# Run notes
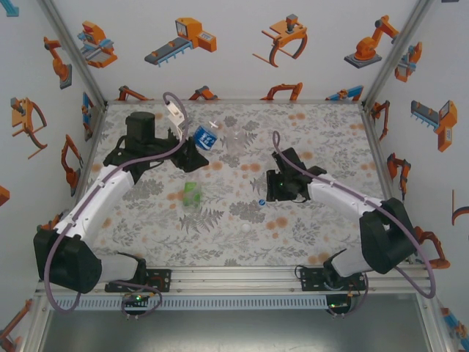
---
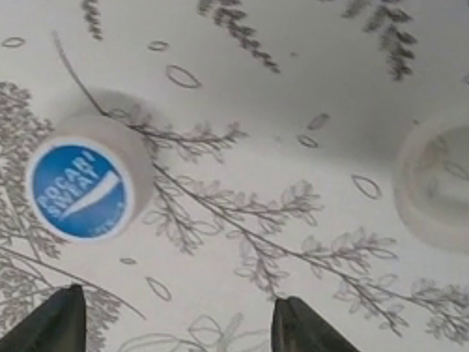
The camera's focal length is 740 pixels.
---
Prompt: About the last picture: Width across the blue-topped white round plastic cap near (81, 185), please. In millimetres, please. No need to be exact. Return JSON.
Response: {"answer_mm": 33}

